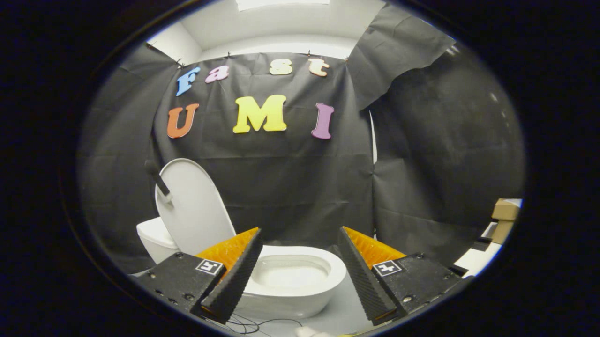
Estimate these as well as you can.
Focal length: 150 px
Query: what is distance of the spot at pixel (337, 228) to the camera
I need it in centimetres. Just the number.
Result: 108.2
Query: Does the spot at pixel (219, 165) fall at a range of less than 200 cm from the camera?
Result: yes
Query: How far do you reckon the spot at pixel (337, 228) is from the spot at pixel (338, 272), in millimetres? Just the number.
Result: 708
